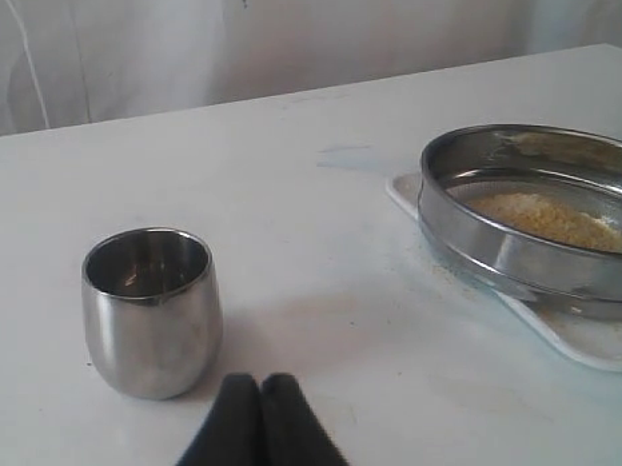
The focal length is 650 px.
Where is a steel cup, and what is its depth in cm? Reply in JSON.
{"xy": [151, 310], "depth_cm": 31.3}
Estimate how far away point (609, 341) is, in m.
0.392
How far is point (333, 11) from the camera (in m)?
0.802
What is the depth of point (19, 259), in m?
0.478
